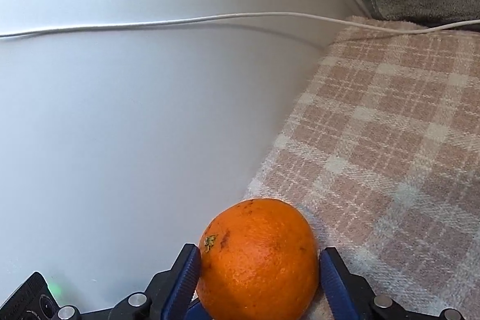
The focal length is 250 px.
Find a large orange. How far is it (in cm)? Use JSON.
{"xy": [256, 286], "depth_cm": 9.6}
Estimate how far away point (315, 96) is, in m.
0.172
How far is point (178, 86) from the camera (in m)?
0.149
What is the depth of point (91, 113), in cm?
12.6
